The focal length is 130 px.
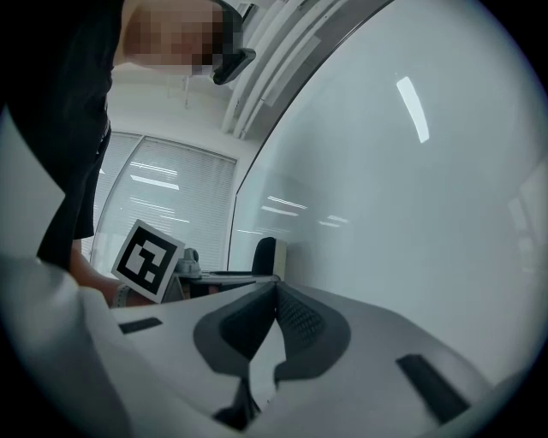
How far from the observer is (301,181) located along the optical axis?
0.20m

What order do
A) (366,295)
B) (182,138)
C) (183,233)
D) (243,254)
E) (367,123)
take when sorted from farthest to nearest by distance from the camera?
(182,138) > (183,233) > (243,254) > (367,123) > (366,295)

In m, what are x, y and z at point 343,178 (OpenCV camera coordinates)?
(0.077, -0.046, 0.133)

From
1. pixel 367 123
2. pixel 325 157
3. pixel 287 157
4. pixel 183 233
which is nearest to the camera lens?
pixel 367 123

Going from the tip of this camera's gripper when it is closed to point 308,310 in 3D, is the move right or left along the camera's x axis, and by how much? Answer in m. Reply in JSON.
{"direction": "right", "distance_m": 0.027}

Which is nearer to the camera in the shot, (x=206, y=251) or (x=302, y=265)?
(x=302, y=265)

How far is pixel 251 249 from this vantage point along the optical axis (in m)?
0.36

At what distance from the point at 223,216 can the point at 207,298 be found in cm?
116.2

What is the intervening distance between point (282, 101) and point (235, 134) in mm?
788

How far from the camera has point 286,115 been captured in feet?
1.10

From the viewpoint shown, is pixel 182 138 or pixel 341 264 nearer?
pixel 341 264

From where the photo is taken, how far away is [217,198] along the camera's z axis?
1160 millimetres

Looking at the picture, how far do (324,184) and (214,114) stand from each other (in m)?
2.13

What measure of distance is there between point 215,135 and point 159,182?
34.10 inches

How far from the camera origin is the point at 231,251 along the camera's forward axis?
2.083ft

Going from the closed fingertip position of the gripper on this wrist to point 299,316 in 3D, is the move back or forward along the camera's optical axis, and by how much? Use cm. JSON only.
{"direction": "back", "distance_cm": 3.7}

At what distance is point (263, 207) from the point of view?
33.9 cm

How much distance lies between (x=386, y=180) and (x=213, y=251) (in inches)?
45.45

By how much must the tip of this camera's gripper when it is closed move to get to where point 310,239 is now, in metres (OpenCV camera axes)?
(0.052, -0.025, 0.056)

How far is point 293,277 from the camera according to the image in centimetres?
17.5

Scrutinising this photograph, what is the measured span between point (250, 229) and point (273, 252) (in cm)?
23.8

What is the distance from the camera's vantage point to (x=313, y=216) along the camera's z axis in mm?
166

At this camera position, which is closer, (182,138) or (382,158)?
(382,158)

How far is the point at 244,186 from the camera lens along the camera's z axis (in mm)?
658

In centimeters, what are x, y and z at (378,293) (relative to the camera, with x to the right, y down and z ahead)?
(8.2, 6.0, 7.8)

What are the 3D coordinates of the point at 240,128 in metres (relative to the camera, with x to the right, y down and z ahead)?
(-0.431, -1.095, 1.364)

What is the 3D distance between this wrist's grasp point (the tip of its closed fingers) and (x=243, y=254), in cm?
33.9
